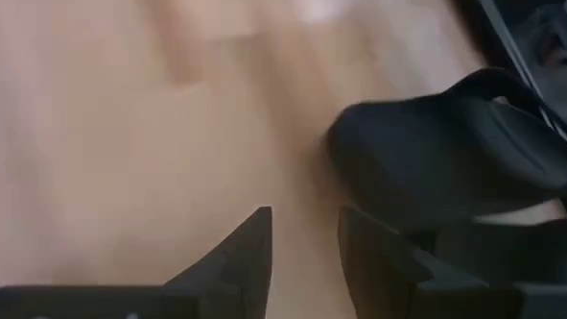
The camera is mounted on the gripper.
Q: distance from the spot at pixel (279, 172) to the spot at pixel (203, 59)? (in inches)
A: 3.0 in
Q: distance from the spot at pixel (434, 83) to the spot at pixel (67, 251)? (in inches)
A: 11.0 in
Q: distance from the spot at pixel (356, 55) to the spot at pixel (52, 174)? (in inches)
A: 8.0 in
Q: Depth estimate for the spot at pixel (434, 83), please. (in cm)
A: 26.7 cm
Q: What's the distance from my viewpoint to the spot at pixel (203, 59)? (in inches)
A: 6.9 in
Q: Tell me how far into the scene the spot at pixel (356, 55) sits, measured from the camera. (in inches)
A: 9.2 in
